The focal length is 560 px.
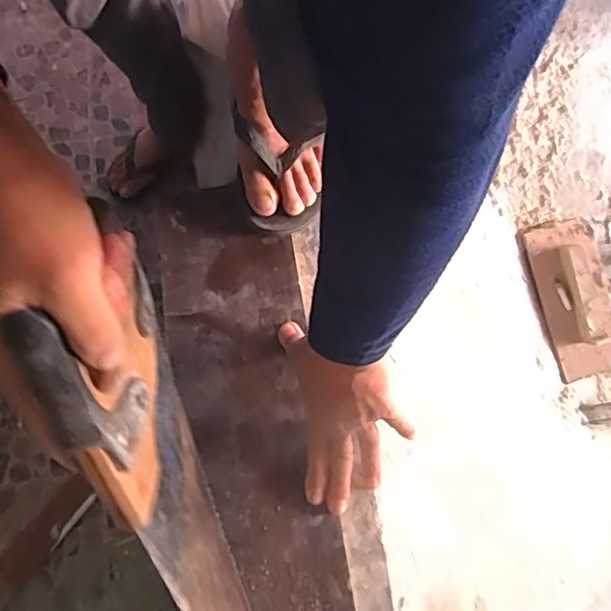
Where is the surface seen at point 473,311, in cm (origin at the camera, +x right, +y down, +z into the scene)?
(22.4, 0.3, 77.0)

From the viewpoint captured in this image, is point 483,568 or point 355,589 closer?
point 355,589

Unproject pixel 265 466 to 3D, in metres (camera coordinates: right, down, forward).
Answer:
(-0.040, 0.149, 0.550)

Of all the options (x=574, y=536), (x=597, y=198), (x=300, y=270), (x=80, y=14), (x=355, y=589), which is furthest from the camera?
(x=597, y=198)

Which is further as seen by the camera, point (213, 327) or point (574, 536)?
point (574, 536)

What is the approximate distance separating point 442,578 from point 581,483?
1.336 ft

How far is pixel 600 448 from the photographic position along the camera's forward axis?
98.3cm

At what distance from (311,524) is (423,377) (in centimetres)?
20.6

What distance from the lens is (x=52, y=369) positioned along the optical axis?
24.9cm

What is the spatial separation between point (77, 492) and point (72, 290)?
87.2 cm

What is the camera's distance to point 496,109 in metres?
0.197

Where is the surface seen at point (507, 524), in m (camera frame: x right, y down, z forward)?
(0.230, 0.247, 0.684)

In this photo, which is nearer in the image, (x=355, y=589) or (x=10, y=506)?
(x=355, y=589)

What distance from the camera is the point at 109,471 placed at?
291mm

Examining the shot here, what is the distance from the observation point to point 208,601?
1.318 feet

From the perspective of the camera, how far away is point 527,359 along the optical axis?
2.746ft

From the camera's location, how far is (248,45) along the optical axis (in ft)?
1.735

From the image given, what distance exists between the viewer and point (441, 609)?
57.4 centimetres

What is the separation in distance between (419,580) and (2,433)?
788 millimetres

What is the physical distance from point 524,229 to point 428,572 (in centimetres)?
54.5

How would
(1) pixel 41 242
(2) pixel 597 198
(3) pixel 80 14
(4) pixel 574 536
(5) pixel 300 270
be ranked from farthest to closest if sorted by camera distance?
(2) pixel 597 198 > (4) pixel 574 536 > (3) pixel 80 14 > (5) pixel 300 270 > (1) pixel 41 242

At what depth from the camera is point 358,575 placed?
1.778 ft

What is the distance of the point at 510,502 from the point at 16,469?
80.7 cm
